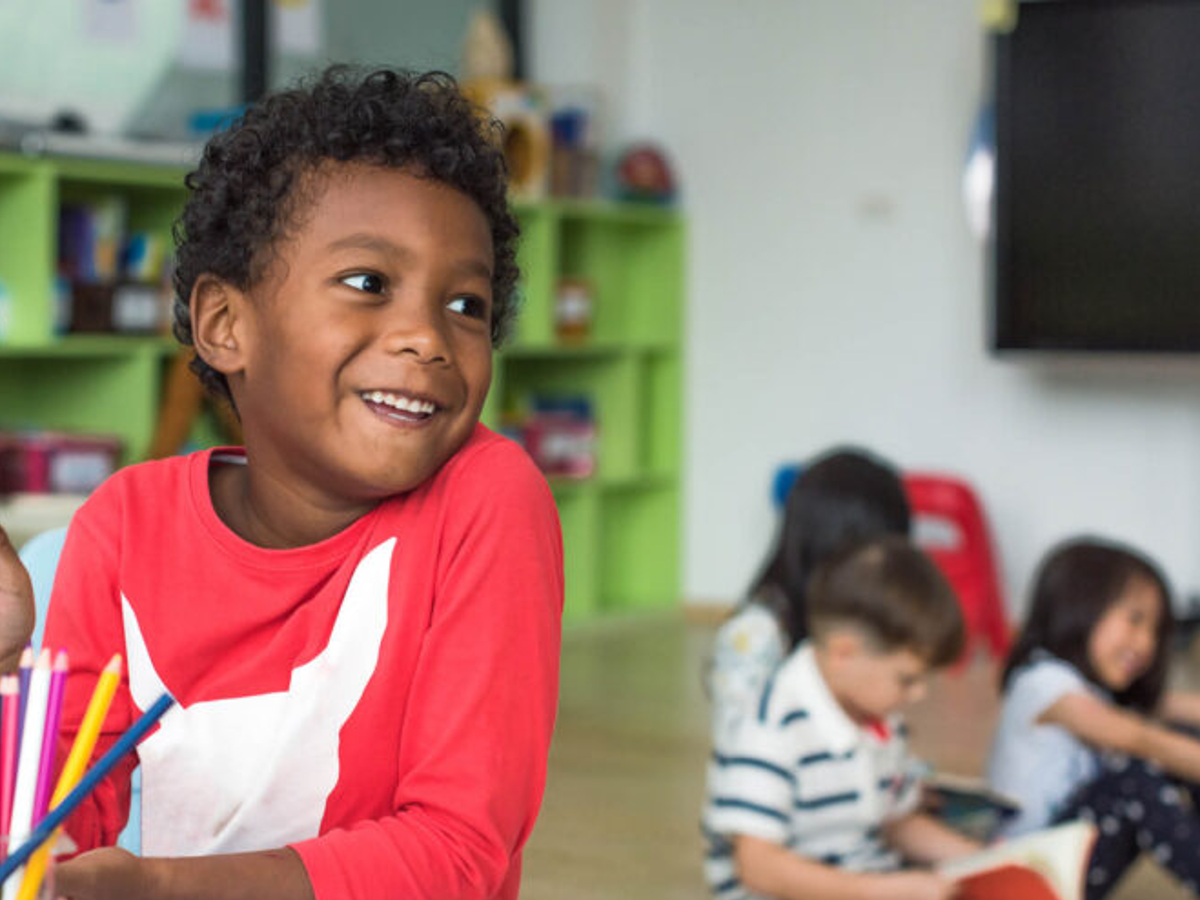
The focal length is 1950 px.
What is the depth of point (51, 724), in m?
0.640
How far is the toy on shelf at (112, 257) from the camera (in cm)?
423.0
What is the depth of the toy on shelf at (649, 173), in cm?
556.2
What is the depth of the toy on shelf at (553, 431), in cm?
541.8
